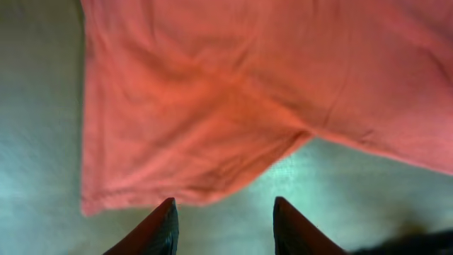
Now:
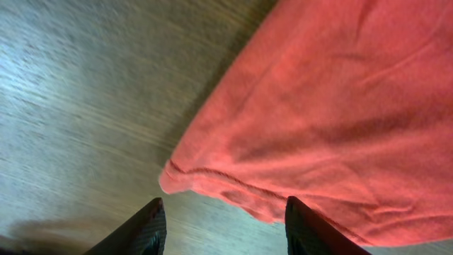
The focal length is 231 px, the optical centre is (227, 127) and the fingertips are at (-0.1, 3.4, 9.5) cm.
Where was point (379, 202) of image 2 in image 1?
[219, 165]
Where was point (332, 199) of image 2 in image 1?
[194, 176]
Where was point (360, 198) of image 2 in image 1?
[208, 168]
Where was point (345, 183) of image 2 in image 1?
[193, 163]
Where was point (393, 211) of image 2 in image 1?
[232, 166]
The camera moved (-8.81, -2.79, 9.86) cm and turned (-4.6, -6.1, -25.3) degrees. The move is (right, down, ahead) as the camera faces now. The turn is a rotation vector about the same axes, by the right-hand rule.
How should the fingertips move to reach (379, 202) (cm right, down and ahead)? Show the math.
In image 1: (219, 165)
Lens distortion: small
Without the rotation = (219, 165) rotated by (4.6, 6.1, 25.3) degrees = (231, 145)
Parallax in x = 231 - 379 = -148 px
Pixels from centre = 231 - 227 = 4 px
Depth = (focal length * move right - pixels from centre * move ahead) / parallax = (231 * (-8.81) - 4 * 9.86) / (-148) = (-2035.11 - 39.44) / (-148) = -2074.55 / (-148) = 14.0 cm
Right of the camera = (x - centre x) * depth / focal length = (379 - 227) * 14.0 / 231 = 9.2 cm
Down from the camera = (y - centre y) * depth / focal length = (202 - 127) * 14.0 / 231 = 4.5 cm
From the fingertips = (right, down, depth) - fingertips = (9.2, 4.5, 14.0) - (-0.1, 3.4, 9.5) = (9.3, 1.1, 4.5) cm
If I closed now, would that point be between the fingertips? no
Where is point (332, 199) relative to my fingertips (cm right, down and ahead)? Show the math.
In image 1: (194, 176)
Lens distortion: small
Without the rotation = (194, 176) rotated by (4.6, 6.1, 25.3) degrees = (205, 144)
Parallax in x = 205 - 332 = -127 px
Pixels from centre = 205 - 227 = -22 px
Depth = (focal length * move right - pixels from centre * move ahead) / parallax = (231 * (-8.81) - (-22) * 9.86) / (-127) = (-2035.11 - (-216.92)) / (-127) = -1818.19 / (-127) = 14.3 cm
Right of the camera = (x - centre x) * depth / focal length = (332 - 227) * 14.3 / 231 = 6.5 cm
Down from the camera = (y - centre y) * depth / focal length = (199 - 127) * 14.3 / 231 = 4.5 cm
From the fingertips = (right, down, depth) - fingertips = (6.5, 4.5, 14.3) - (-0.1, 3.4, 9.5) = (6.6, 1.1, 4.8) cm
If I closed now, would that point be between the fingertips? no
